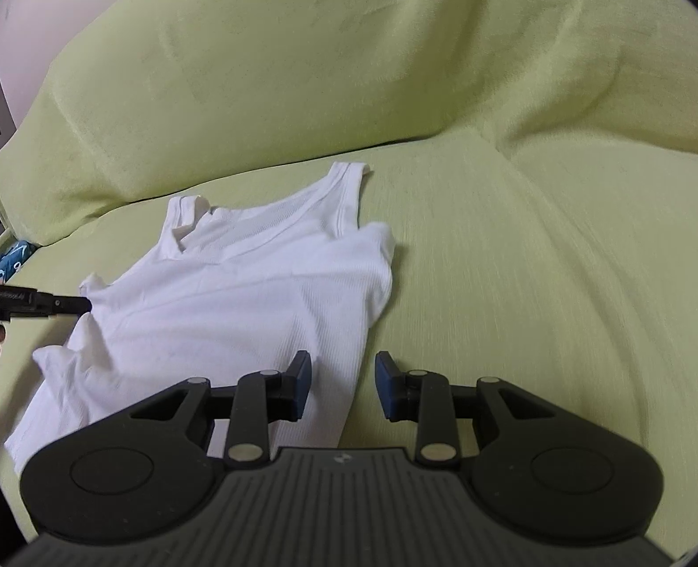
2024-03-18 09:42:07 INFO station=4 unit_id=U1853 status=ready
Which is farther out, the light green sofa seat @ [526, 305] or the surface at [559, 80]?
surface at [559, 80]

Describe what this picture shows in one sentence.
A black gripper is held in front of a white sleeveless top spread out on light green fabric-covered furniture, with part of another black device reaching in from the left.

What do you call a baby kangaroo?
A joey

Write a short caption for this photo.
Gripper facing a white tank top

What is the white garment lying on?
Light green fabric

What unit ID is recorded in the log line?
U1853

